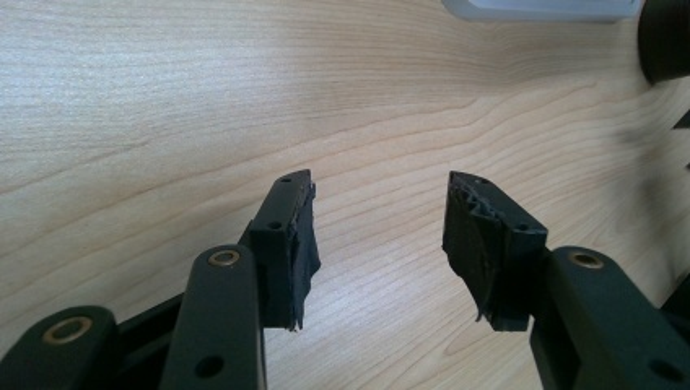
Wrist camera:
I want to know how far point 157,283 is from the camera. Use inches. About 4.3 in from the camera.
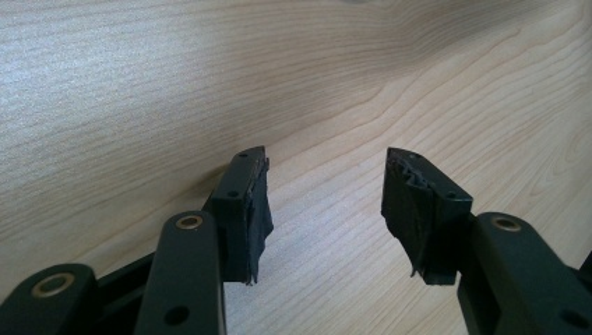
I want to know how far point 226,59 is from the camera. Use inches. About 4.4 in from the camera.
